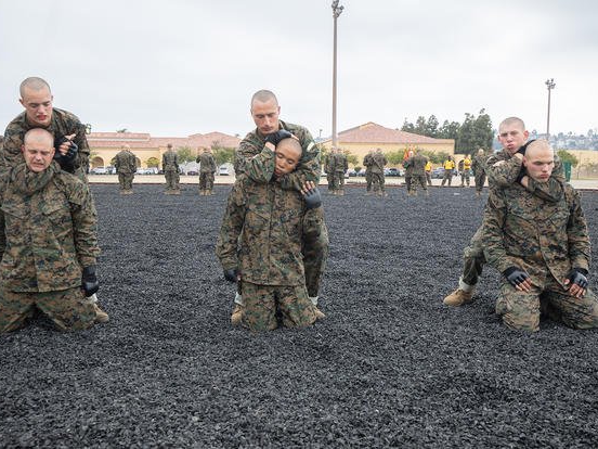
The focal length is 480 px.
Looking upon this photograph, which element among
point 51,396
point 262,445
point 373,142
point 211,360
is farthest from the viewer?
point 373,142

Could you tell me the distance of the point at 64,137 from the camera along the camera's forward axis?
402 centimetres

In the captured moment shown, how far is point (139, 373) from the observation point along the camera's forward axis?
3.09m

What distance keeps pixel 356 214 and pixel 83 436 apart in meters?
10.8

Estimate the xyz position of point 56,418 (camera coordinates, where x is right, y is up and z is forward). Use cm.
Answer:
(-129, -103, 253)

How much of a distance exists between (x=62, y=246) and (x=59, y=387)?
1.26 meters

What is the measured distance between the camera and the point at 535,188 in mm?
4144

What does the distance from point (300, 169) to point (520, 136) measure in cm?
221

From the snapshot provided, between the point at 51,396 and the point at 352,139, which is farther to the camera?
the point at 352,139

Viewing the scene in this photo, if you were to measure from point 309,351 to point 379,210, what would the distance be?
10375 mm

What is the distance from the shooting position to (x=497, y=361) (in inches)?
133

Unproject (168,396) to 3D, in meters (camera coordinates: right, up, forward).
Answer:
(-0.77, -1.01, 2.79)

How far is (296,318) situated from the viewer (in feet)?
13.0

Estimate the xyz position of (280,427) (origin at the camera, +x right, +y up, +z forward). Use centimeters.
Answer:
(-10, -106, 249)

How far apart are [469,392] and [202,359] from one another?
5.78 feet

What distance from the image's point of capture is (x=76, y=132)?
4490 mm

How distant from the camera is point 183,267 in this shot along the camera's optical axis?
6266 millimetres

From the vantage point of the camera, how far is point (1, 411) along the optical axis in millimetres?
2581

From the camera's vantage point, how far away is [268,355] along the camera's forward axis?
3421 millimetres

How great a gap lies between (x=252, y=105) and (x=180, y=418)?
7.96 ft

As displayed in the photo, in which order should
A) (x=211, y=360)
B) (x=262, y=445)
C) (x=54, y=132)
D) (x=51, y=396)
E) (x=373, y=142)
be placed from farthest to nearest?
(x=373, y=142) > (x=54, y=132) > (x=211, y=360) > (x=51, y=396) > (x=262, y=445)

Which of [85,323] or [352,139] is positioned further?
[352,139]

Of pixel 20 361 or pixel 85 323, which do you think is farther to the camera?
pixel 85 323
